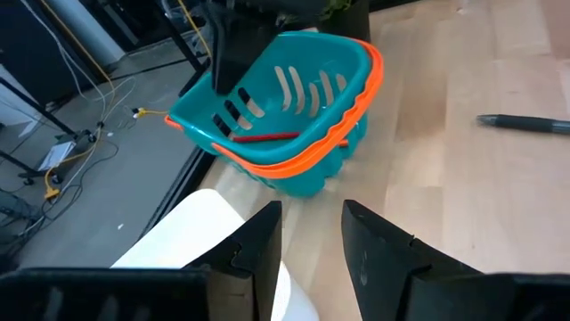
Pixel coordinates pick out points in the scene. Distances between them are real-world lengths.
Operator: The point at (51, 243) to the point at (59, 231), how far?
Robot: Roughly 0.107 m
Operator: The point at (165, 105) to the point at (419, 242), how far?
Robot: Roughly 3.236 m
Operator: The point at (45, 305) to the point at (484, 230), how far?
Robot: Roughly 0.253 m
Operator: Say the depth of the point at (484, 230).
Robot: Roughly 0.213 m
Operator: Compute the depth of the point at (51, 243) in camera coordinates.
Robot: Roughly 2.163 m
